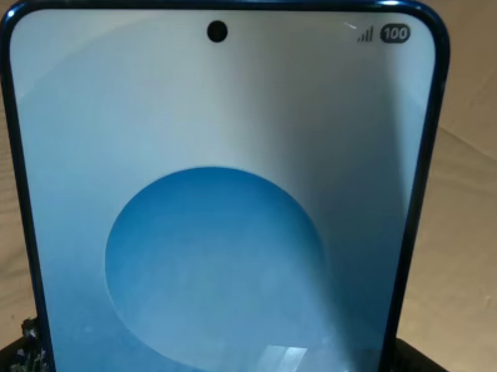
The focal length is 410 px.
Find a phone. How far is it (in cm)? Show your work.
Pixel: (223, 118)
Opposite edges: (23, 217), (417, 217)
Span in pixels = 417 - 23 = 394 px
Real span: about 6.9 cm
Distance from the camera = focal length * real span / span in pixels = 410 * 6.9 / 394 = 7.2 cm
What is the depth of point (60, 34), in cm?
6.3
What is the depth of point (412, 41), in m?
0.06
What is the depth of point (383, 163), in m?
0.07
